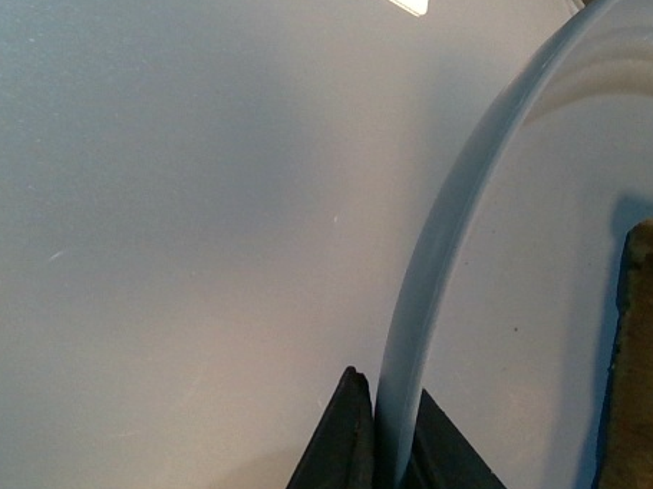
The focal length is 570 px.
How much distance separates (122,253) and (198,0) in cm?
17.6

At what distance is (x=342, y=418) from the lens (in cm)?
8.2

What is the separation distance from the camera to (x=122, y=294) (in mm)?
322

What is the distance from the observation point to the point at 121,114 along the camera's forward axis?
1.107 ft

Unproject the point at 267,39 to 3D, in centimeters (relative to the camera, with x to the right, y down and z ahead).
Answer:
(-4.1, -14.3, 40.5)

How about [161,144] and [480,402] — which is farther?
[161,144]

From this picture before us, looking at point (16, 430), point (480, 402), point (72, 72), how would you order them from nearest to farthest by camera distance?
point (480, 402) → point (16, 430) → point (72, 72)

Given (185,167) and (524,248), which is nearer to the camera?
(524,248)

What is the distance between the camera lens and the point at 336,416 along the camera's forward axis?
0.082 metres

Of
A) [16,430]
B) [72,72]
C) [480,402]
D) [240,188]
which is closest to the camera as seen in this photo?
[480,402]

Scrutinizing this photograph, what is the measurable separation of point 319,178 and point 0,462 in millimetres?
258

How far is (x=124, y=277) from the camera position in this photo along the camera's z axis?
32.4 centimetres

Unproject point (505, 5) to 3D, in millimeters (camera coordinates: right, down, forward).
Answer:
(176, -235, 569)

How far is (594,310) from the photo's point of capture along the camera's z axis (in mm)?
136

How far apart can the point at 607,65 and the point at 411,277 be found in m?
0.084

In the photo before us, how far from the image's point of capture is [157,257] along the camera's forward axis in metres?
0.337

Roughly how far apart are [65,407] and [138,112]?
173mm

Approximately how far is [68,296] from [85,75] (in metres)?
0.127

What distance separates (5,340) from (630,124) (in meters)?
0.288

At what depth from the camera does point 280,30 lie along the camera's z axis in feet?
1.353

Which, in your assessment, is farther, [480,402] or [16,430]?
[16,430]

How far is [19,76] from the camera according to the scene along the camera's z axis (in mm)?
307

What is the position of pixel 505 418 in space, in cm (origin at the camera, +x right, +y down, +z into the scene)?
(3.9, 3.8, 12.2)
